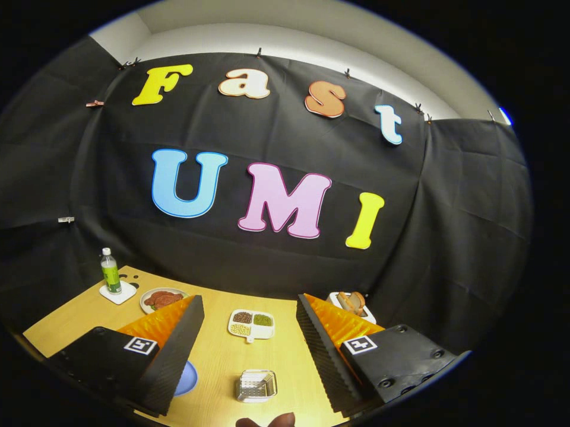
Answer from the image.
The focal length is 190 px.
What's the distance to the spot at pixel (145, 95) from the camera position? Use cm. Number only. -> 57.3
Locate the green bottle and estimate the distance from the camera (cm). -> (110, 271), 45.5 cm
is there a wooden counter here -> yes
